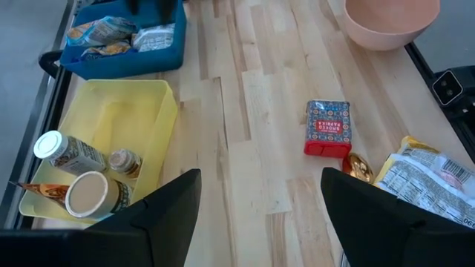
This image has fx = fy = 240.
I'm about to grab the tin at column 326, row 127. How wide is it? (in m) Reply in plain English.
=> Maybe 0.065 metres.
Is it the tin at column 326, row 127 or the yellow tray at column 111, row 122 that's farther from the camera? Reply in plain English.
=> My answer is the yellow tray.
